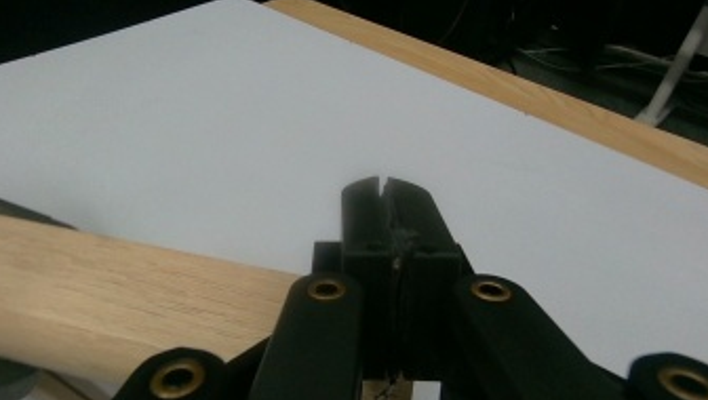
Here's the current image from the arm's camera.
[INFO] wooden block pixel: (x=89, y=297)
